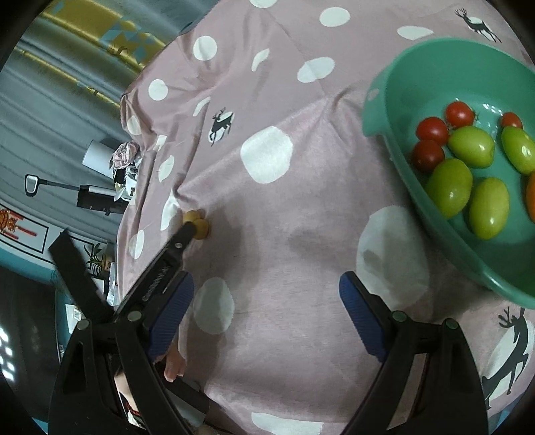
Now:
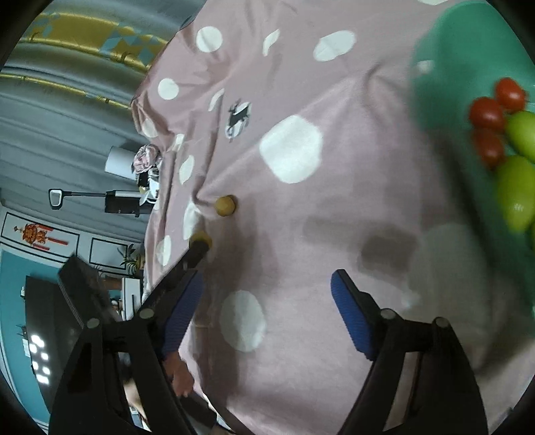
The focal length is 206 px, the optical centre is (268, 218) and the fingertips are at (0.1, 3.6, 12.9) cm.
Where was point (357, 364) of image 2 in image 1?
[327, 339]
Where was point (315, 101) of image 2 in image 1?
[292, 116]
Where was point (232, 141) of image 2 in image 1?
[213, 145]
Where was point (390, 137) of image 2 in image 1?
[348, 147]
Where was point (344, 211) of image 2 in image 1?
[306, 208]
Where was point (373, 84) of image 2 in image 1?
[340, 105]
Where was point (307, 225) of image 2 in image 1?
[275, 219]
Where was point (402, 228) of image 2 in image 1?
[353, 219]
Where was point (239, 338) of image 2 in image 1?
[211, 322]
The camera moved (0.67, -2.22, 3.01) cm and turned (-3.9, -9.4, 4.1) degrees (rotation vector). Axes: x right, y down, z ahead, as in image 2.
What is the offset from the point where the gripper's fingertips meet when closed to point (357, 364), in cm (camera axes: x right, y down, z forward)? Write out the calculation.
In image 1: (327, 339)
Lens distortion: too large to triangulate
Depth by eye ≈ 10.9 cm
Right of the camera ≈ 6.4 cm
Down from the camera ≈ 10.4 cm
Offset = (right, down, depth) − fingertips = (6.4, 10.4, 10.9) − (0.1, 3.6, 12.9) = (6.3, 6.8, -2.0) cm
Between the fingers? no
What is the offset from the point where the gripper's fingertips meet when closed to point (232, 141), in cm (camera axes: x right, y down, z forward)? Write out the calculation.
In image 1: (213, 145)
Lens distortion: too large to triangulate
Depth by eye ≈ 30.6 cm
Right of the camera ≈ -5.8 cm
Down from the camera ≈ -12.2 cm
Offset = (right, down, depth) − fingertips = (-5.8, -12.2, 30.6) − (0.1, 3.6, 12.9) = (-5.9, -15.8, 17.7) cm
Between the fingers? no
